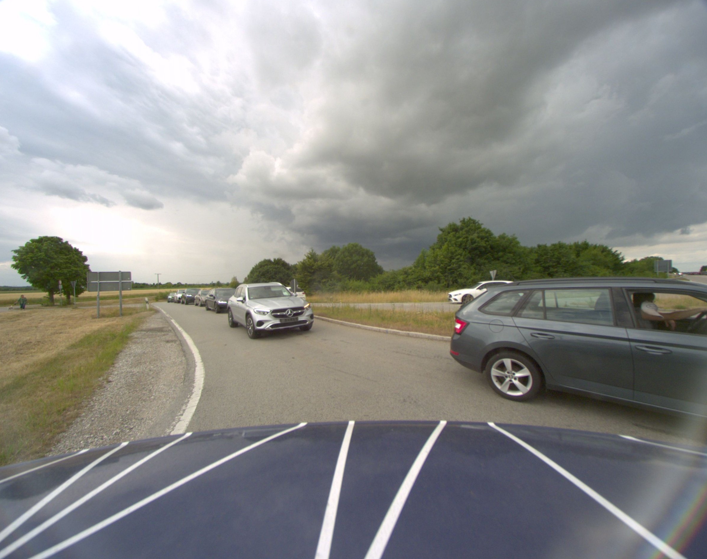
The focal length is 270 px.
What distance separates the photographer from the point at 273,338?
8353 millimetres

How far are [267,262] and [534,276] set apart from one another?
1947 inches

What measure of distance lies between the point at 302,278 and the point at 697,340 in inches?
1379

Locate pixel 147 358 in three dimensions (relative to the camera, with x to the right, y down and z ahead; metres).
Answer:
(-5.14, 1.99, 6.73)

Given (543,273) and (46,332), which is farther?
(543,273)

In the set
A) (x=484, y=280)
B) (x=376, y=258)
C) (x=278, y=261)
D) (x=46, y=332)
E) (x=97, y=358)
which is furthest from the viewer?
(x=278, y=261)

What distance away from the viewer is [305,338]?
819cm

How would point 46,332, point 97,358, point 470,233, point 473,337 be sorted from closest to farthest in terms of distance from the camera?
point 473,337, point 97,358, point 46,332, point 470,233

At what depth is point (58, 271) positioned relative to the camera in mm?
31044

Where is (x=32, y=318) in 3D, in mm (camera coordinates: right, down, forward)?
(-21613, 2675, 18153)

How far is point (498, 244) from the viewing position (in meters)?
35.2

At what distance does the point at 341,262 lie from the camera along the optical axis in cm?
4047

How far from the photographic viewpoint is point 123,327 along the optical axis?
1267cm

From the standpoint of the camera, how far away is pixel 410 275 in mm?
33967

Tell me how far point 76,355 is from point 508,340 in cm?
1041

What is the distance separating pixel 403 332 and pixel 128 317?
18.0 metres

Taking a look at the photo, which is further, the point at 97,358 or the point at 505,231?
the point at 505,231

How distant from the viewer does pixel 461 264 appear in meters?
32.8

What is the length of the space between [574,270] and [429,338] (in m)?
38.7

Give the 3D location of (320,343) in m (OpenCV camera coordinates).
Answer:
(-0.89, 1.76, 7.42)

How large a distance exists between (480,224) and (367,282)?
644 inches

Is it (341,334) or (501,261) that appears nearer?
(341,334)

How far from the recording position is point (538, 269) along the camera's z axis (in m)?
33.7
